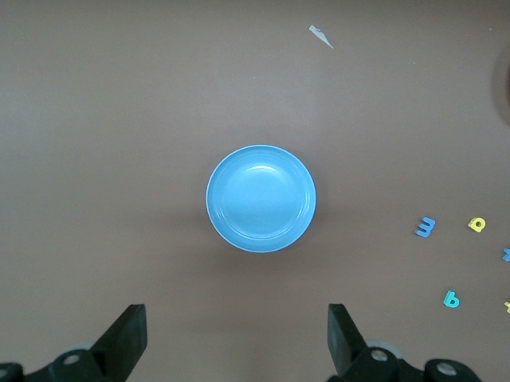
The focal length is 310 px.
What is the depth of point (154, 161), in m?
0.573
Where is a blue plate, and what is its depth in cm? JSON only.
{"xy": [260, 189], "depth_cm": 57.5}
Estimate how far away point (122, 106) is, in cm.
55.8
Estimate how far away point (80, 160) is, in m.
0.574
